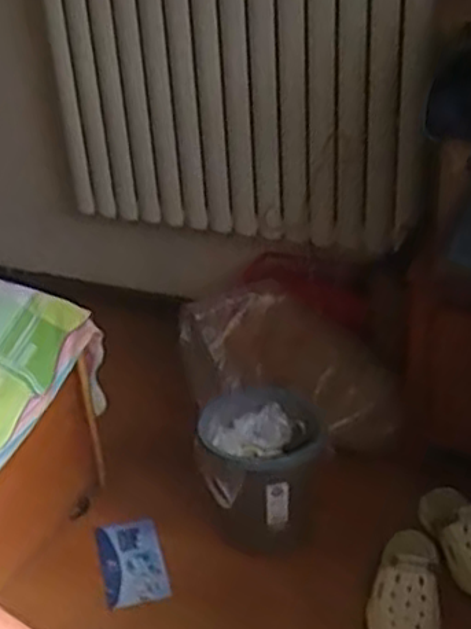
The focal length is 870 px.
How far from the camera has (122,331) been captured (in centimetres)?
200.7

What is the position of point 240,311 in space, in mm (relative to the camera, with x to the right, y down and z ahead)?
(12, -7, 2031)

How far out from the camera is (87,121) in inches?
83.78

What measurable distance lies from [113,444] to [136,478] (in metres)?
0.092

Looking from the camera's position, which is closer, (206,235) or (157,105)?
(157,105)

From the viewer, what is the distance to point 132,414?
188.4 centimetres

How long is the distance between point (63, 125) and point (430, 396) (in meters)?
1.107

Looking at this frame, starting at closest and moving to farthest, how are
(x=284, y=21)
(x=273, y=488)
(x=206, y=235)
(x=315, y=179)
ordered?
(x=273, y=488) → (x=284, y=21) → (x=315, y=179) → (x=206, y=235)

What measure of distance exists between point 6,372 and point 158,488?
0.481 metres

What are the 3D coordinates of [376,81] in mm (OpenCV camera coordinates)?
(275, -452, 1741)

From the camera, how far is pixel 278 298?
6.773ft

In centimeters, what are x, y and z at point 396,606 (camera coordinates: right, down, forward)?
(27.8, 50.5, 148.1)

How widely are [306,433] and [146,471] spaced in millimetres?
386

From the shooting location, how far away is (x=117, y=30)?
1.982m

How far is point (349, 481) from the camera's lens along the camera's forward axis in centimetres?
179.5

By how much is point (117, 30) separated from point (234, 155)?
37.6cm

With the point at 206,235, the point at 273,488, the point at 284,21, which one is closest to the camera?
the point at 273,488

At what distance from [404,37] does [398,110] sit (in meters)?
0.154

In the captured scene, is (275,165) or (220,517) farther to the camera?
(275,165)

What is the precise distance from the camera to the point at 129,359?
1956mm

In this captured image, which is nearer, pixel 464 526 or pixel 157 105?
pixel 464 526

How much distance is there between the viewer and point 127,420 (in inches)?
74.00

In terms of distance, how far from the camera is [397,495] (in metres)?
1.790
